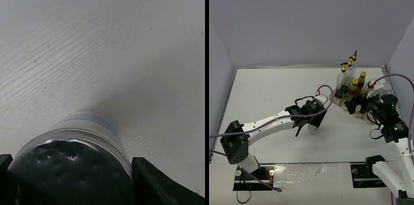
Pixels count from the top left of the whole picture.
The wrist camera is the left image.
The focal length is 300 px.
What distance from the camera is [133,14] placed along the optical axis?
25.9cm

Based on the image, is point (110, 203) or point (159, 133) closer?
point (110, 203)

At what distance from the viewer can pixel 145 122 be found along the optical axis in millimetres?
266

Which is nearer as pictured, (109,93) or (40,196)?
(40,196)

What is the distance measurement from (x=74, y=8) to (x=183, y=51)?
10.0cm

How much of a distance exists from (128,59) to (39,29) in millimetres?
81

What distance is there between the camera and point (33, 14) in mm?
256

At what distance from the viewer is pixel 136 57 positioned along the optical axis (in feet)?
0.858

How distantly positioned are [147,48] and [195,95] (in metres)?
0.058

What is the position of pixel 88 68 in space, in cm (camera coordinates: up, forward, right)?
(2.9, 26.1, -1.2)

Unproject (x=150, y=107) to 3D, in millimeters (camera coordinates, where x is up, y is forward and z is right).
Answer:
(-5, 265, 41)

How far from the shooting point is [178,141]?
26.7 centimetres

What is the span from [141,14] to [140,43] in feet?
0.080

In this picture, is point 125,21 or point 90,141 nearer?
point 90,141

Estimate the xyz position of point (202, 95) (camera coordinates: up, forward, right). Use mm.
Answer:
(6, 265, 87)

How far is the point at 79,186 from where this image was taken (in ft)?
0.371

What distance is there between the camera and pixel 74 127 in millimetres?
148

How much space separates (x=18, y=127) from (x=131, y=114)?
10.2 cm

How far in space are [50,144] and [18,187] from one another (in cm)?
2.2

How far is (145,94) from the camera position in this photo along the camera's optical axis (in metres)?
0.264

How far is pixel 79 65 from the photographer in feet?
0.854
